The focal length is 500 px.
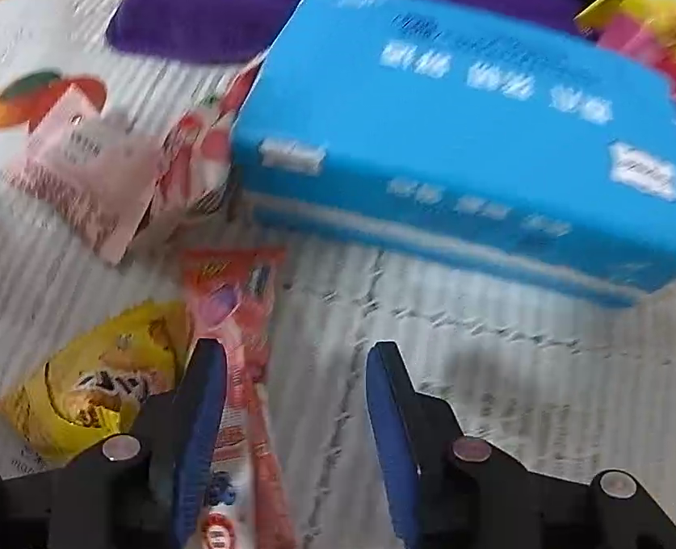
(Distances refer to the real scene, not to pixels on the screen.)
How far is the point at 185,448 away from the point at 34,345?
123 millimetres

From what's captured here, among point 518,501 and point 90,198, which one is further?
point 90,198

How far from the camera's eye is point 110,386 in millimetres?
131

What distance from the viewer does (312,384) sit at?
6.51 inches

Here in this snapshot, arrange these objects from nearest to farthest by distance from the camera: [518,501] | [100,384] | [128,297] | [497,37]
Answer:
[518,501] → [100,384] → [497,37] → [128,297]

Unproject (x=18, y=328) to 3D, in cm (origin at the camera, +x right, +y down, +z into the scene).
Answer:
(-12.5, 2.4, 16.7)

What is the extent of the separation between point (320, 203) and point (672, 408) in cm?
16.1

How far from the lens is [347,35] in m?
0.152

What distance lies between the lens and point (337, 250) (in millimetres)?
186

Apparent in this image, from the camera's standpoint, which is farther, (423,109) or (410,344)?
(410,344)

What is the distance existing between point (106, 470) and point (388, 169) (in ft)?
0.342

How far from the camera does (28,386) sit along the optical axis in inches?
5.25

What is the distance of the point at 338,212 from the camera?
164 mm

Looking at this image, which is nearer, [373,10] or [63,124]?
[373,10]

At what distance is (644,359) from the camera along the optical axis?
17.0 centimetres

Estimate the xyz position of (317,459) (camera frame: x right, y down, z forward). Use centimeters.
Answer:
(-0.6, 6.1, 15.5)

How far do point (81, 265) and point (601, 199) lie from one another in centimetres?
18.8

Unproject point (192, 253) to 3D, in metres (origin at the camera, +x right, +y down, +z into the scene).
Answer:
(-0.052, -0.007, 0.172)

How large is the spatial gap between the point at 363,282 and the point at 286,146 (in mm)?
63

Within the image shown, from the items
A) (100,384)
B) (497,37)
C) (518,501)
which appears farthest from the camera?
(497,37)

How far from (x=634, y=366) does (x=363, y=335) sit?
0.109 meters

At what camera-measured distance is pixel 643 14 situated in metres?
0.181

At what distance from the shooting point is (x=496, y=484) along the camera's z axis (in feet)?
0.240
